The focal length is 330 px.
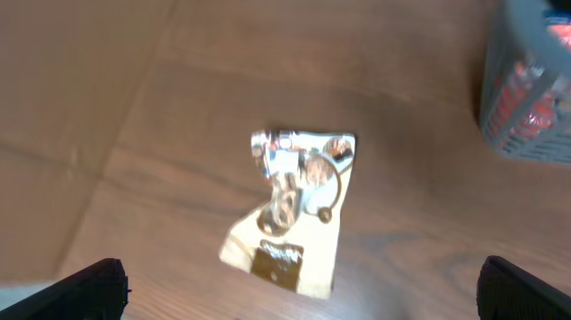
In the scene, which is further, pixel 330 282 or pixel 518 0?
pixel 330 282

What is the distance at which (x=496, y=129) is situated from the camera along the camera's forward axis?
1.244 feet

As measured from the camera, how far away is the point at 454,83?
1.602ft

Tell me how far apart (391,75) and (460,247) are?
269 millimetres

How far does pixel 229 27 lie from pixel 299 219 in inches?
15.51

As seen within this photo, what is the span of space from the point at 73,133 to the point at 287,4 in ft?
1.44

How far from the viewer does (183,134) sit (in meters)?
0.59

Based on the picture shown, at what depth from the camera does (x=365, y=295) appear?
0.44 m

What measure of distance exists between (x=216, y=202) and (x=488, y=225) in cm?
38.9

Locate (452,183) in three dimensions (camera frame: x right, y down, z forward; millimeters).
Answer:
(227, 32, 450)

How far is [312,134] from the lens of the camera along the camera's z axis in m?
0.52

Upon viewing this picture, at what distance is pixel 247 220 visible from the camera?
465 mm

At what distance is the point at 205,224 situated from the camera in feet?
1.74

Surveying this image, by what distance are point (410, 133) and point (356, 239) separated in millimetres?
173

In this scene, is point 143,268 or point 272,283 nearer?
point 272,283

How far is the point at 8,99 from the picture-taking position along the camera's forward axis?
1.485 ft

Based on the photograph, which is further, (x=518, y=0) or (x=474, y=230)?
(x=474, y=230)

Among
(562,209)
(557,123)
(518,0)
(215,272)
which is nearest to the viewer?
(518,0)

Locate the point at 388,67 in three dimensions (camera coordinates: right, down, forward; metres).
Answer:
(0.162, -0.146, 0.523)

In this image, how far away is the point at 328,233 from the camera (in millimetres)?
471

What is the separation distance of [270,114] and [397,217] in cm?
25.8

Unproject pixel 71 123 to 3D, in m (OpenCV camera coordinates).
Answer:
(-0.357, -0.061, 0.544)

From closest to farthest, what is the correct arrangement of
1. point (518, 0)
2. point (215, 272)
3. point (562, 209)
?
point (518, 0), point (562, 209), point (215, 272)
